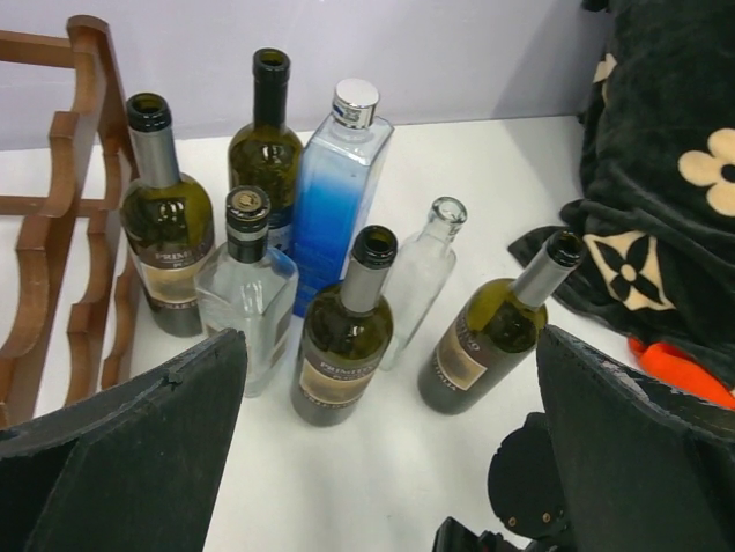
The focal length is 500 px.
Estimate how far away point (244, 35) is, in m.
0.630
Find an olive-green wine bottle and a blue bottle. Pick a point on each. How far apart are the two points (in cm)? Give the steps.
Olive-green wine bottle: pixel (165, 211), depth ≈ 40.4 cm
Blue bottle: pixel (346, 152), depth ≈ 38.7 cm
Difference across the image ≈ 15.4 cm
Depth difference = 40.4 − 38.7 = 1.7 cm
Straight-line distance = √(difference across the image² + depth difference²) = √(15.4² + 1.7²) = 15.5 cm
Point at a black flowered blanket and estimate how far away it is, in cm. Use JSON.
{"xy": [720, 216], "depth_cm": 60.9}
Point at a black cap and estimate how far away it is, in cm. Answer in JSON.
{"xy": [376, 244], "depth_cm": 33.1}
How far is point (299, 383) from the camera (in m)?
0.469
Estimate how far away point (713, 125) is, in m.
0.599
